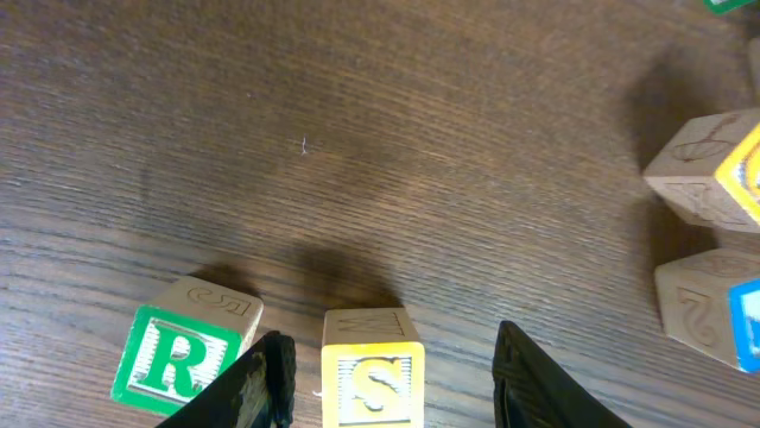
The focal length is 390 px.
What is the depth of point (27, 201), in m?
0.130
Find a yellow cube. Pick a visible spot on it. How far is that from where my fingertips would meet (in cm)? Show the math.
Where the fingertips would meet: at (376, 351), depth ≈ 9.5 cm
Yellow cube: at (373, 351), depth ≈ 11.4 cm
Ahead = object depth - fingertip depth = 11.4 - 9.5 = 1.9 cm
Right of the fingertips ≈ -0.1 cm
Down from the fingertips ≈ 0.7 cm
Distance = sqrt(ahead^2 + right^2 + down^2) = sqrt(1.9^2 + (-0.1)^2 + 0.7^2) = 2.0 cm
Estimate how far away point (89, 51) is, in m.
0.128
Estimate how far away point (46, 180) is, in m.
0.130
